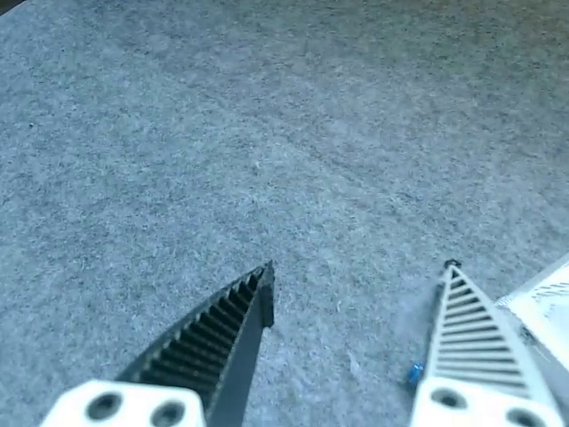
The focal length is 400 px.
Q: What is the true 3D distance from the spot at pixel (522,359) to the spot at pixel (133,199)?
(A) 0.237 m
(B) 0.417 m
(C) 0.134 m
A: A
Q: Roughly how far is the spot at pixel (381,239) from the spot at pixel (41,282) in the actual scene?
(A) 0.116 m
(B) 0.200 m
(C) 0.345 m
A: B
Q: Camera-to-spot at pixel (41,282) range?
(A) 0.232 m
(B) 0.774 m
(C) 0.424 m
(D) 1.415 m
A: A
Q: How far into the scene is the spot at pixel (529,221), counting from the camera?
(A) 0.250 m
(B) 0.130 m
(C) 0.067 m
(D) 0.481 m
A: A
